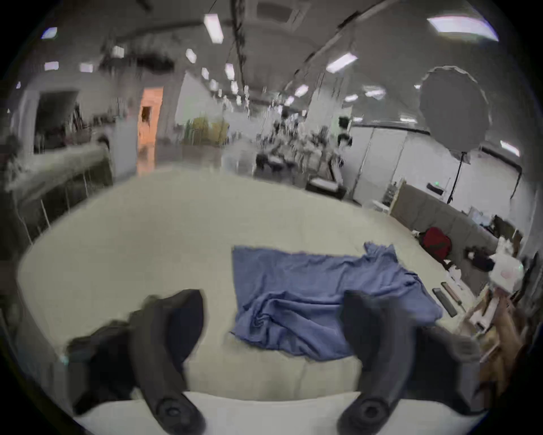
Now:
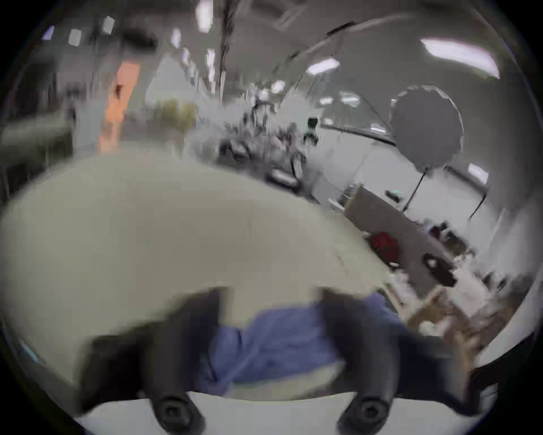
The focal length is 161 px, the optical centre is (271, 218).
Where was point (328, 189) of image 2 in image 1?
[370, 189]
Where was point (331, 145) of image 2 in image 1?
[366, 143]
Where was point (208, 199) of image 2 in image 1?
[254, 211]
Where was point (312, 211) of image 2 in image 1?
[358, 214]
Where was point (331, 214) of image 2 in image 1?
[376, 215]
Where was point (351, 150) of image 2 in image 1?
[386, 146]
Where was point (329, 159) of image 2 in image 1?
[366, 158]
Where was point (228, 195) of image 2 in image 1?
[273, 206]
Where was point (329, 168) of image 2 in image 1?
[368, 168]
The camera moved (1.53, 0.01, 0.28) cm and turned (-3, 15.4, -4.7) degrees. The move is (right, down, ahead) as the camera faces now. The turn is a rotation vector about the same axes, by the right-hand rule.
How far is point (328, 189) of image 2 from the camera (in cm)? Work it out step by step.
Match in image 1: (370, 189)
Lens distortion: too large to triangulate
Estimated depth ≈ 311.4 cm
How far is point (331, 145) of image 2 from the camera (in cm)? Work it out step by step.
Match in image 1: (366, 143)
Lens distortion: too large to triangulate
Estimated depth ≈ 323.6 cm
